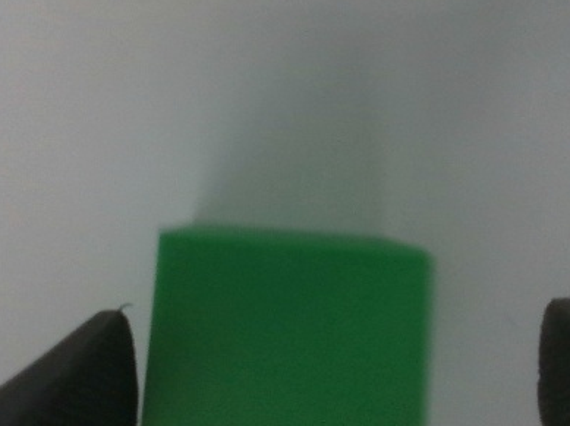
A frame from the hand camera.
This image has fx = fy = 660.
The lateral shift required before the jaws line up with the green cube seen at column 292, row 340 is 0.8 cm left.
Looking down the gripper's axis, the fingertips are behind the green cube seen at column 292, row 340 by 1.4 cm.
